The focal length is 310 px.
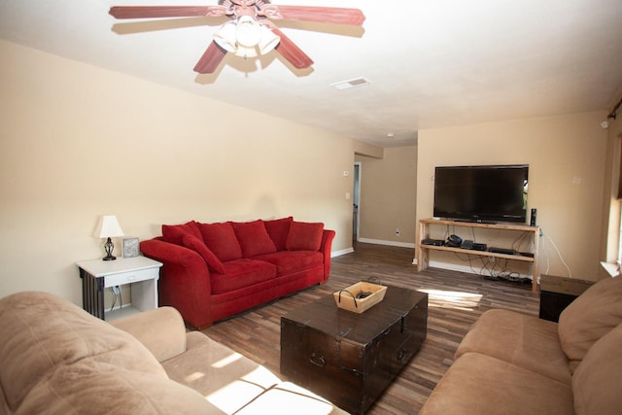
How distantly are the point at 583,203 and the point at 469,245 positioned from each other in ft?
5.12

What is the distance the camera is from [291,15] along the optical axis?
5.10 ft

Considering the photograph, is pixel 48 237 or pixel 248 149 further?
pixel 248 149

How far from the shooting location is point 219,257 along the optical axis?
353 centimetres

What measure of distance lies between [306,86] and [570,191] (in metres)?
4.03

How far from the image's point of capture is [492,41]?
232 centimetres

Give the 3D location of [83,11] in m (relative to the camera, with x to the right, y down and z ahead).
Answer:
(-1.49, -1.29, 2.02)

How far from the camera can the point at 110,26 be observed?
2.22 meters

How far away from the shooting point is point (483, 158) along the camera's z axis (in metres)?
4.99

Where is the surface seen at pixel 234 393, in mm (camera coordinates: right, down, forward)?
(-319, 777, 1292)

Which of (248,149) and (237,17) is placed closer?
(237,17)

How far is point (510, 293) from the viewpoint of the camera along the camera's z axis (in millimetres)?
4098

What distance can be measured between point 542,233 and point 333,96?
372 cm

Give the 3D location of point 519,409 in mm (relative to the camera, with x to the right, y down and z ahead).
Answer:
(813, 789, 1204)

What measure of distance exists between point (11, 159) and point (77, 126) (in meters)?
0.56

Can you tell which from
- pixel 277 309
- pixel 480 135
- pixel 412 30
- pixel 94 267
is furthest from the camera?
pixel 480 135

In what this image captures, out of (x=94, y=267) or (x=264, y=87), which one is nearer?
(x=94, y=267)

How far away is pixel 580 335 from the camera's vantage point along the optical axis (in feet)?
4.97

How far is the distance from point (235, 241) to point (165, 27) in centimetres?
233

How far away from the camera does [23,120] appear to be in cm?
259

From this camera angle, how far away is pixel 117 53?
265 cm

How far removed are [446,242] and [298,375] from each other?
386 cm

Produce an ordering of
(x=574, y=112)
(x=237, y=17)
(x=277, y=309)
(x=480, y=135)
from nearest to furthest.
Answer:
1. (x=237, y=17)
2. (x=277, y=309)
3. (x=574, y=112)
4. (x=480, y=135)
